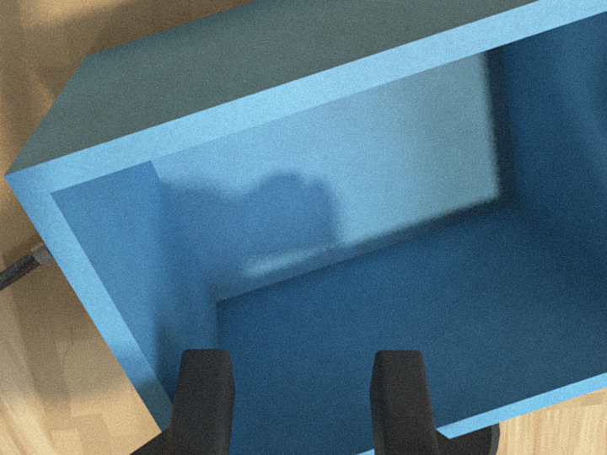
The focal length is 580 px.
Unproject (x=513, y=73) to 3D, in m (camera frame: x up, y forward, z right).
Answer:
(0.044, 0.166, 0.060)

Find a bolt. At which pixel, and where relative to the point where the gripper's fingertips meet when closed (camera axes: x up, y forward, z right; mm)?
(26, 264), offset (19, 55, -83)

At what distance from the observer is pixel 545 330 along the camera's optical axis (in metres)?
0.147

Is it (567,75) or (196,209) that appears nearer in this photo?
(567,75)

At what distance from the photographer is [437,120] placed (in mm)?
176

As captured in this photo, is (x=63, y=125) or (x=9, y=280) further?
(x=9, y=280)

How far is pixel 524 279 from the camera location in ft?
0.539

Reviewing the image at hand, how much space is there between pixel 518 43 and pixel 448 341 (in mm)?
83

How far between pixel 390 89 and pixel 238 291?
0.082 meters

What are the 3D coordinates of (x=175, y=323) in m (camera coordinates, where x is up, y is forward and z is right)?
(-0.023, 0.137, -0.030)

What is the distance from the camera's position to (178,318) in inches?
5.55

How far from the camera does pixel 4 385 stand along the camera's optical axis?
8.09 inches

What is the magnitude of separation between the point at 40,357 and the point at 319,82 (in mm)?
158

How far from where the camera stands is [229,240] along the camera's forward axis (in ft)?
0.606

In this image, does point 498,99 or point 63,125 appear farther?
point 498,99

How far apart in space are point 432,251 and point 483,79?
0.180 feet

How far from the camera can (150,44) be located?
143 mm

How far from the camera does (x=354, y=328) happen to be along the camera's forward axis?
0.547 ft

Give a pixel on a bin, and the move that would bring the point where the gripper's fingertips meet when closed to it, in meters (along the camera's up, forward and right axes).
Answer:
(340,207), offset (0.036, 0.066, 0.012)
